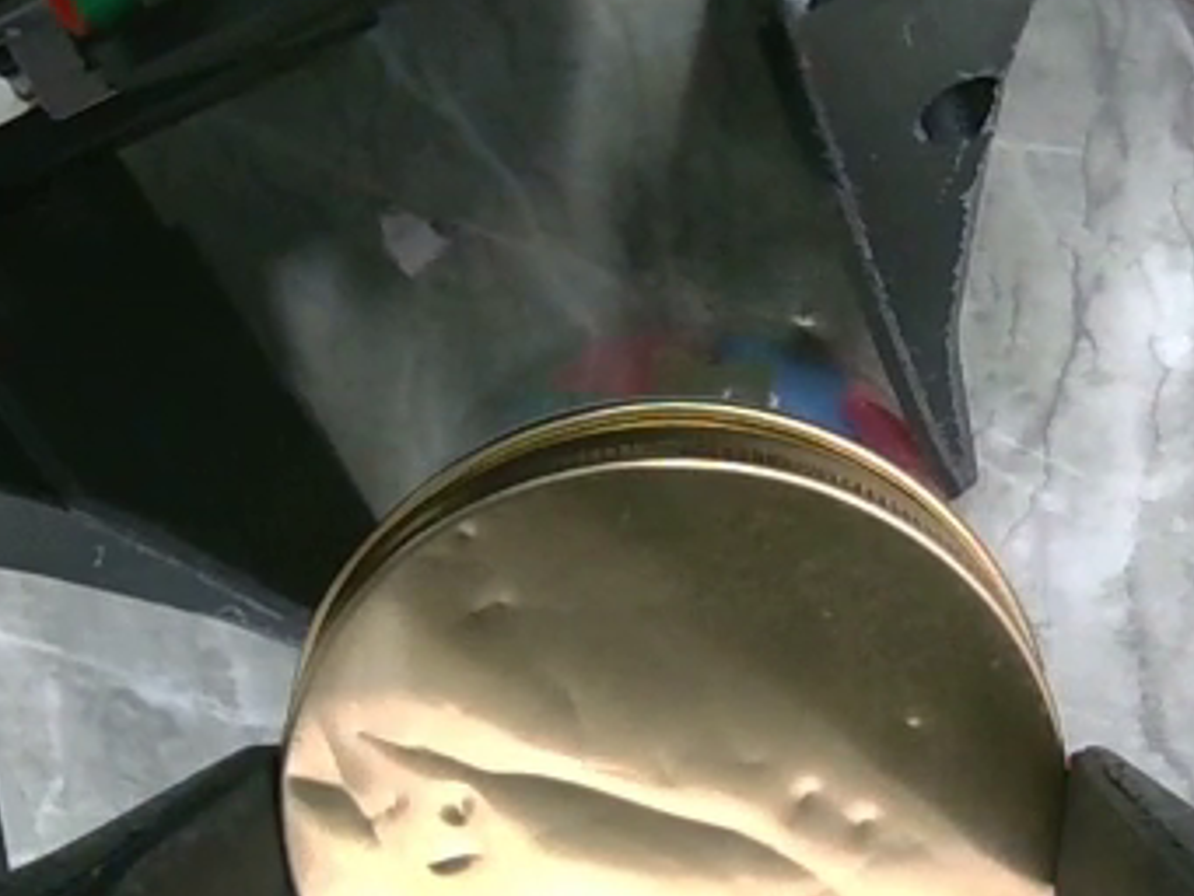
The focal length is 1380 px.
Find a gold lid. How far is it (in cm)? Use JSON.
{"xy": [674, 775], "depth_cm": 13.8}
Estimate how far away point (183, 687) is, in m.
0.215
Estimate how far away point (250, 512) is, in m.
0.170
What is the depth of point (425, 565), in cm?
12.9
